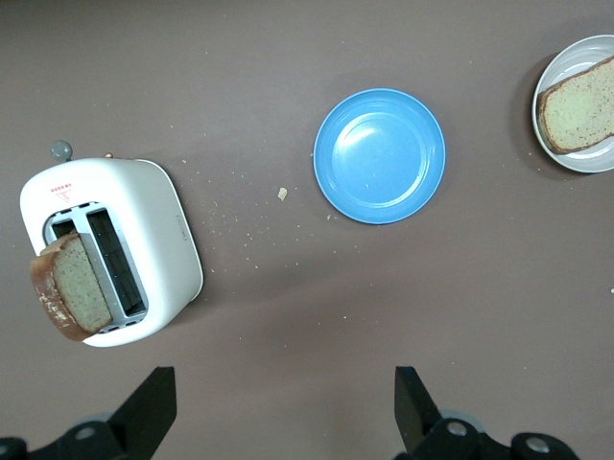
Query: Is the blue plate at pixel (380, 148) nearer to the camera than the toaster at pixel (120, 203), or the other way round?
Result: the toaster
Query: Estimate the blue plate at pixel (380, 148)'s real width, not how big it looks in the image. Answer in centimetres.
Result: roughly 19.7 centimetres
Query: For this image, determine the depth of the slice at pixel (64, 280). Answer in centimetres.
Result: roughly 37.1 centimetres
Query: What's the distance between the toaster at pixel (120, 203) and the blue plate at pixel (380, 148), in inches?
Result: roughly 14.4 inches
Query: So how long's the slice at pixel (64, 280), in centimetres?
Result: roughly 10.3 centimetres
